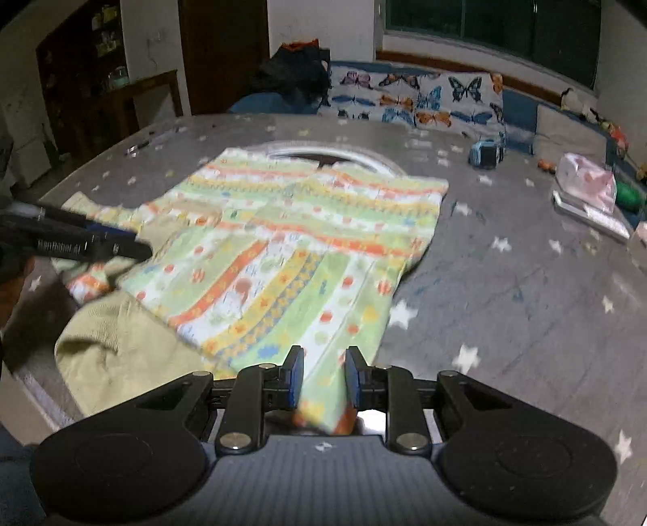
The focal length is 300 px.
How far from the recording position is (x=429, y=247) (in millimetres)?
270

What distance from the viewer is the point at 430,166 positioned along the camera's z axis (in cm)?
40.7

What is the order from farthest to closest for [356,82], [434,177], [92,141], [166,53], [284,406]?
[92,141] > [166,53] > [356,82] > [434,177] > [284,406]

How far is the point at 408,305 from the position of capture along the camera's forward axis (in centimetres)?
22.0

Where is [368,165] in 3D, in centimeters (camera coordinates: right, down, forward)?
(6.2, -16.2, 40.4)

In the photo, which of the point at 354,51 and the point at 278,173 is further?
the point at 354,51

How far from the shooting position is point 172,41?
181.6 centimetres

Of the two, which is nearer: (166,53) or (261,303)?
(261,303)

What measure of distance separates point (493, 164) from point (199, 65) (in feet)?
8.81

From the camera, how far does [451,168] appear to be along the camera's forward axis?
0.40m

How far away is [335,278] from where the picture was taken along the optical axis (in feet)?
0.75

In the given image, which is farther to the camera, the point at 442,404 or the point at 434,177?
the point at 434,177

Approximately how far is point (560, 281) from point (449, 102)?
1757 millimetres

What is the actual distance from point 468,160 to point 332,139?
23.6 centimetres

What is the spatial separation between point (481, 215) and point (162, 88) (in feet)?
10.18

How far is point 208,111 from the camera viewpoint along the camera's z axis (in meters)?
2.30

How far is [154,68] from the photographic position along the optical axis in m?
2.03

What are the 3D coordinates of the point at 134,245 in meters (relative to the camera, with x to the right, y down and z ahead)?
(-0.159, -0.028, 0.215)

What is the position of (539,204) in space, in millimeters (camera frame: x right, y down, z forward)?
(311, -108, 345)

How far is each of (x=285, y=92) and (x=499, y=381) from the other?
1.73 metres

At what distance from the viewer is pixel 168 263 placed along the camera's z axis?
23.1 cm

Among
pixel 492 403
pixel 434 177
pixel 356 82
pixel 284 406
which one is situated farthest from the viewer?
pixel 356 82

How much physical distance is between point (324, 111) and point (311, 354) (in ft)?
6.14
